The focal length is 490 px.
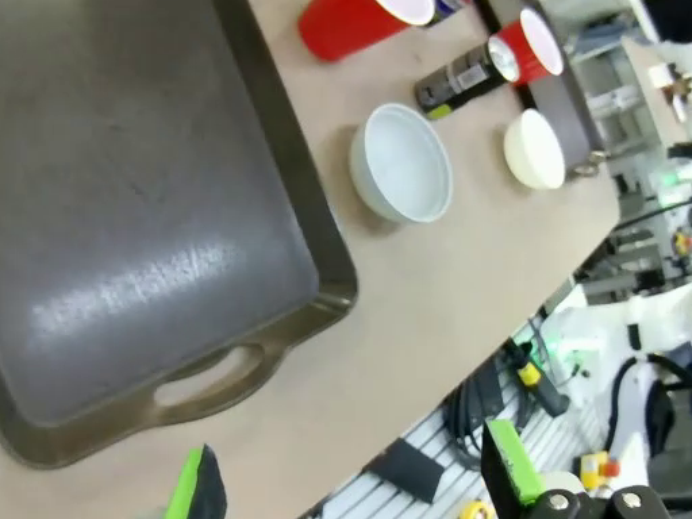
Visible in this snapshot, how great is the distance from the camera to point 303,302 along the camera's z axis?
39.1 centimetres

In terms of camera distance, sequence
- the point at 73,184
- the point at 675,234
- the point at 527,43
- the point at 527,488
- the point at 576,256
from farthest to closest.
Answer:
1. the point at 675,234
2. the point at 576,256
3. the point at 527,43
4. the point at 73,184
5. the point at 527,488

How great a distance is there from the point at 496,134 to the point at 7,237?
63.9cm

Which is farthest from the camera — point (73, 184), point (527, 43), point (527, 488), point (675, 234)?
point (675, 234)

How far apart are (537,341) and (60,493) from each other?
88.6 centimetres

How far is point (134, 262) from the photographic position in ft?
1.012

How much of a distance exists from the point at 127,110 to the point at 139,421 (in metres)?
0.216

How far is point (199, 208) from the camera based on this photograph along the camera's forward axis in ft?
1.144

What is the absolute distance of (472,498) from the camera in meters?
0.755

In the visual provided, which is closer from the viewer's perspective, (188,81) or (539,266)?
(188,81)

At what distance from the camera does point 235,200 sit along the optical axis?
372 mm

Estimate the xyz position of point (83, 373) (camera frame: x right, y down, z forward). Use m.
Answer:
(-0.164, 0.072, 0.272)

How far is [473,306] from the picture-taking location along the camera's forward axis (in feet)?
1.857

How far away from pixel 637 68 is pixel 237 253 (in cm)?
257.8

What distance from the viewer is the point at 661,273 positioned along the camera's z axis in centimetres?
259.0

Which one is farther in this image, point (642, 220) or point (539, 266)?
point (642, 220)

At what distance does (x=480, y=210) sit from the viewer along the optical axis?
0.615 m

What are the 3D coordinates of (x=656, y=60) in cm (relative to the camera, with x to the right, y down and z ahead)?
(193.4, -122.1, 243.8)

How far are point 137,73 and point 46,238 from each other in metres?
0.145

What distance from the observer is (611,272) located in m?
2.855

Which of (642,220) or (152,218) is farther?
(642,220)

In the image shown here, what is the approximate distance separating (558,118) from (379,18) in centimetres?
57.0

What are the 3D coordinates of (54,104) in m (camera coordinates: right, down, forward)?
(-0.197, -0.106, 0.281)
